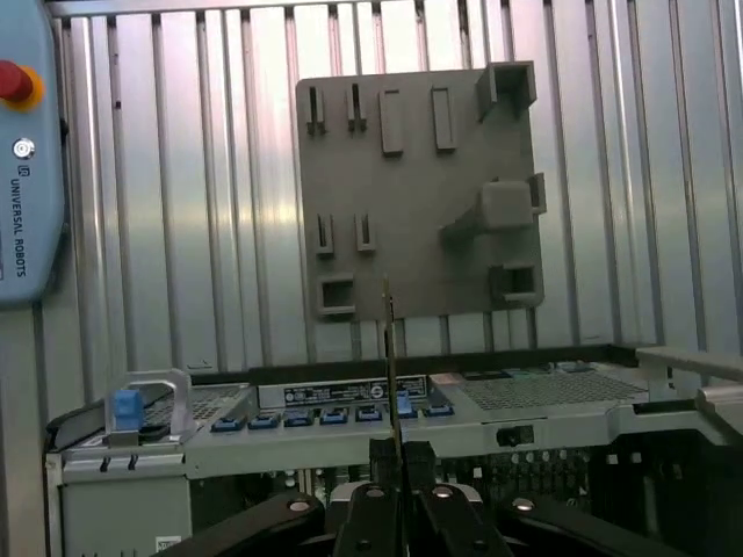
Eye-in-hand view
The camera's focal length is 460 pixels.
### Could you tell me the width of the grey holder tray at x=424, y=192?
20.0 centimetres

### How far into the scene is the grey holder tray at x=424, y=192, counting from the camera?
40.5 centimetres

